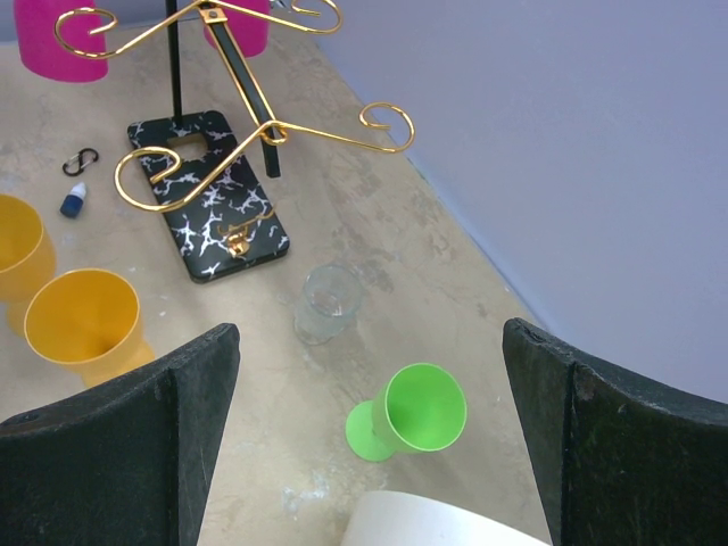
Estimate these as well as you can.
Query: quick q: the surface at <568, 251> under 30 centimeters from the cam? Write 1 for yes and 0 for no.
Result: 0
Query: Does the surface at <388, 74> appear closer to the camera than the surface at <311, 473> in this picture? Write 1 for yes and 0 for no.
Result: 0
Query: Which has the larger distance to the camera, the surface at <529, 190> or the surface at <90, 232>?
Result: The surface at <529, 190>.
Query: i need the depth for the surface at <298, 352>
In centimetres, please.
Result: 58.0 centimeters.
